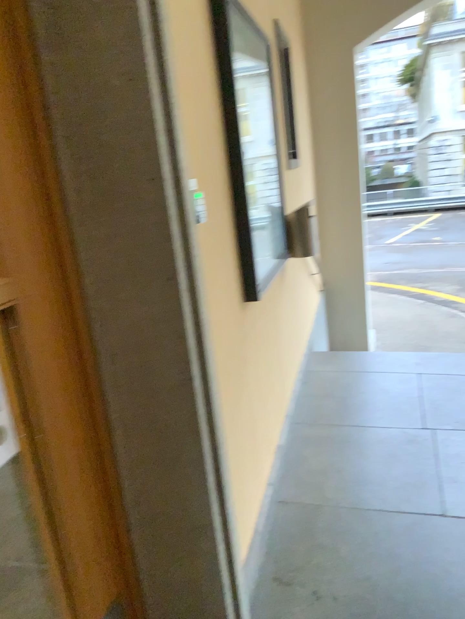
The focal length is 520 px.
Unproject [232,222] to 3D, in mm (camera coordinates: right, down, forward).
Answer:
(4, -281, 1807)

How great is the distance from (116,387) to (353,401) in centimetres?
199

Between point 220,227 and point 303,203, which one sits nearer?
point 220,227

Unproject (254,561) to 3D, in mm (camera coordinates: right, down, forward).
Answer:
(79, 889, 1773)

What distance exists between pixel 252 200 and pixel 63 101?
920 mm

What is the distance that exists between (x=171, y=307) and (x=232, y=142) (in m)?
0.82

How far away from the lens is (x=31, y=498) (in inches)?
49.3

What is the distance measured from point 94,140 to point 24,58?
208mm

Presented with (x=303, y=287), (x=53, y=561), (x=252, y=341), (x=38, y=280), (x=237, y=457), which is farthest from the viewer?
(x=303, y=287)

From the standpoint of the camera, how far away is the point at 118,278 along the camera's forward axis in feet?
4.06

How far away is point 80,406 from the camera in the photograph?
1.23m

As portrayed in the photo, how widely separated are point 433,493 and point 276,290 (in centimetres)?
112

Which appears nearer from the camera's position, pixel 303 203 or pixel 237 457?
pixel 237 457

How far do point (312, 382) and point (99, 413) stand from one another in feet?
7.18

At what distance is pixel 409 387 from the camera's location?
312 cm

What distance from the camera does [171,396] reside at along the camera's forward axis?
51.6 inches

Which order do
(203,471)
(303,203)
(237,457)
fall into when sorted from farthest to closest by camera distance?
(303,203) > (237,457) > (203,471)

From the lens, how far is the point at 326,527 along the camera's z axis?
1993mm

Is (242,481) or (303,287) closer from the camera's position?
(242,481)

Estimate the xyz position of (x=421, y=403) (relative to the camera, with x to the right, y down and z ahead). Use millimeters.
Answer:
(1063, 566, 2887)

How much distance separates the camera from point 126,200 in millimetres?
1189

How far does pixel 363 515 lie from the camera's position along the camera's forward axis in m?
2.04

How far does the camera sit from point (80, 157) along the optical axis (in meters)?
1.16
